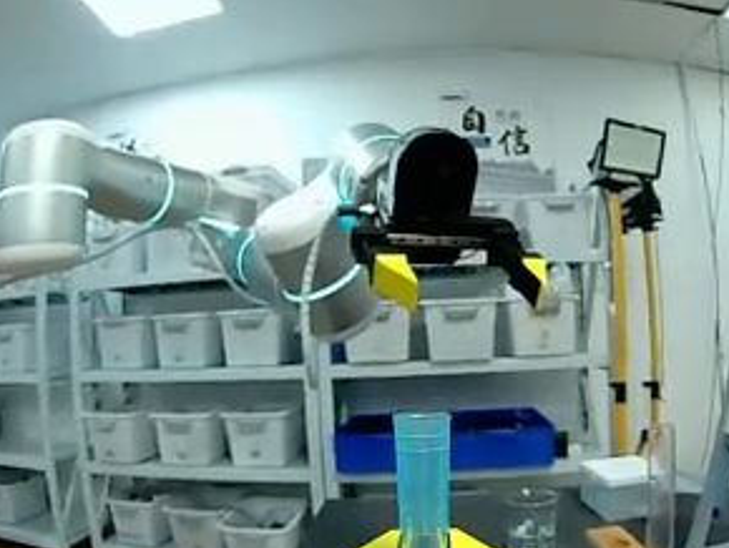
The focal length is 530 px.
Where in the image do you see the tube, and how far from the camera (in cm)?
(659,481), 29.9 cm

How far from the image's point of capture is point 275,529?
6.652ft

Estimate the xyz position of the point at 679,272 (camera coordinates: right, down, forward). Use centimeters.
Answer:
(164.0, -4.8, 243.4)

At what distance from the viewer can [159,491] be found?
237.3cm

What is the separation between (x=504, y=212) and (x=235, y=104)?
1.676m

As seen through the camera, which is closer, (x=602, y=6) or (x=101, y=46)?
(x=602, y=6)

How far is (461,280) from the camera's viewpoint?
2.435 metres

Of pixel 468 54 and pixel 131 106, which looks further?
pixel 131 106

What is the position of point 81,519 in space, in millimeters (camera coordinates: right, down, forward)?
(-1535, 1211, 2289)

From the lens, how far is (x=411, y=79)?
2.753 metres

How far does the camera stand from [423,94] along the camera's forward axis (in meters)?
2.731

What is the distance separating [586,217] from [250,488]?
1953mm

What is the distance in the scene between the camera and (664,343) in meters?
2.388

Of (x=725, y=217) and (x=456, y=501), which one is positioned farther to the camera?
(x=725, y=217)

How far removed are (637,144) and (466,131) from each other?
3.444 ft

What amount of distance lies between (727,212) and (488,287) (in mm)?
1505

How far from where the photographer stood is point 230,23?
2.444m

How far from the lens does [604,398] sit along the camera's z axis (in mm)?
2314

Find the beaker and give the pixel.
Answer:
(534,521)
